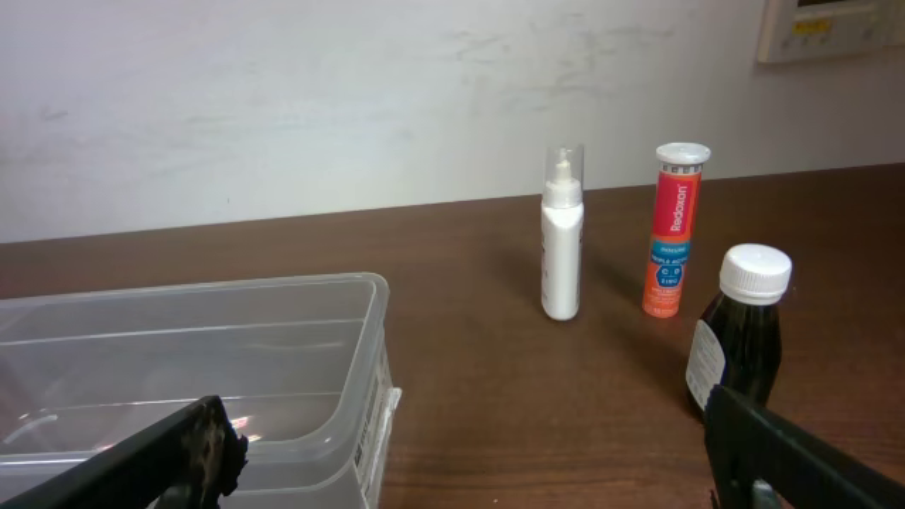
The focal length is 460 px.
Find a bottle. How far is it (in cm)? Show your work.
Location: (560, 205)
Endpoints: (562, 147), (562, 320)
Size in pixels = 320 − 147 = 173 px
Actual size ≈ 13.9 cm
Distance from the camera = focal length × actual size ÷ size in pixels = 460 × 13.9 ÷ 173 = 37.0 cm
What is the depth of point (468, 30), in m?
0.52
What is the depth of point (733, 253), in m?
0.24
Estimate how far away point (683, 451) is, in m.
0.27
